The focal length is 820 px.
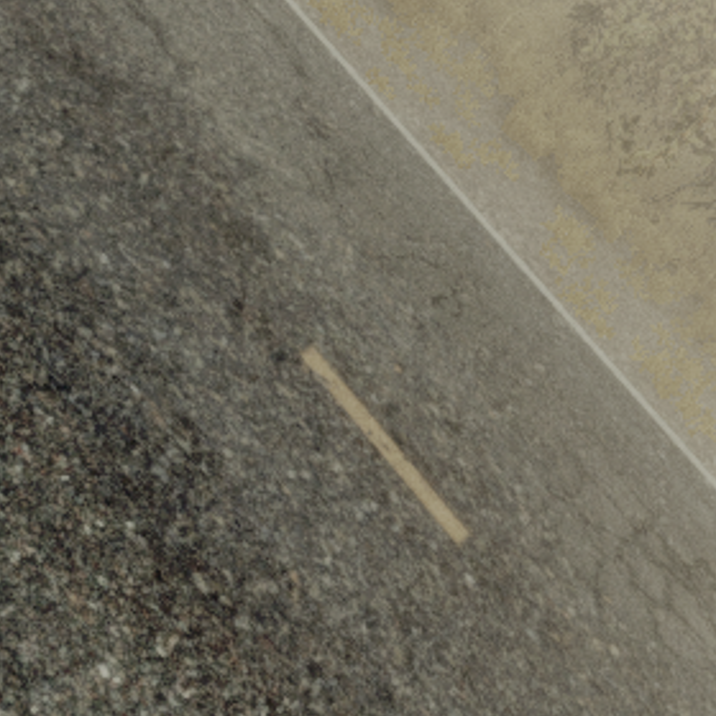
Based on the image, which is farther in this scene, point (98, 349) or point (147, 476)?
point (98, 349)

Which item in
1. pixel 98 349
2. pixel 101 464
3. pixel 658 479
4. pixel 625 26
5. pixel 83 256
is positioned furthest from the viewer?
pixel 625 26

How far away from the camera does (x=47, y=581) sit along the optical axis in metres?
3.96

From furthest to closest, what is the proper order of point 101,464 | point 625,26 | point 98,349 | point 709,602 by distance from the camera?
point 625,26, point 709,602, point 98,349, point 101,464

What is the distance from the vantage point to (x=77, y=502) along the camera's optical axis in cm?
432

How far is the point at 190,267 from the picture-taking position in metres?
5.92

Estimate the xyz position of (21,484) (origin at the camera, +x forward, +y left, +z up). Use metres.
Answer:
(4.20, 1.83, -0.69)

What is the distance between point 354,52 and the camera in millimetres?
10031

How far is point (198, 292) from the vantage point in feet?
19.1

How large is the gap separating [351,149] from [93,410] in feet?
14.6

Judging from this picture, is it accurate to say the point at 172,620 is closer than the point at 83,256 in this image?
Yes

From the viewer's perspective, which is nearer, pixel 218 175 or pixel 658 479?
pixel 218 175

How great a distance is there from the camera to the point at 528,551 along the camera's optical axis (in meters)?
6.14

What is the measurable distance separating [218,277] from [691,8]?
906cm

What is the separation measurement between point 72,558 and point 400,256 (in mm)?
4381

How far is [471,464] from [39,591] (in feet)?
11.6

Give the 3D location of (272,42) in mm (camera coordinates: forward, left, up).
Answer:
(8660, 917, 3040)

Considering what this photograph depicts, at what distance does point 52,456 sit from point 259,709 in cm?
182

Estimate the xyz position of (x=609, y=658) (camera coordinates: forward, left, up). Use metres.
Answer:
(5.94, -1.80, -2.21)

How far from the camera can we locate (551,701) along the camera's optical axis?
17.6 ft

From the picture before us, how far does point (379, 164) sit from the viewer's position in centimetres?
843

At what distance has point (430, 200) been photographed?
8.61 m

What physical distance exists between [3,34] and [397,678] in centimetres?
544
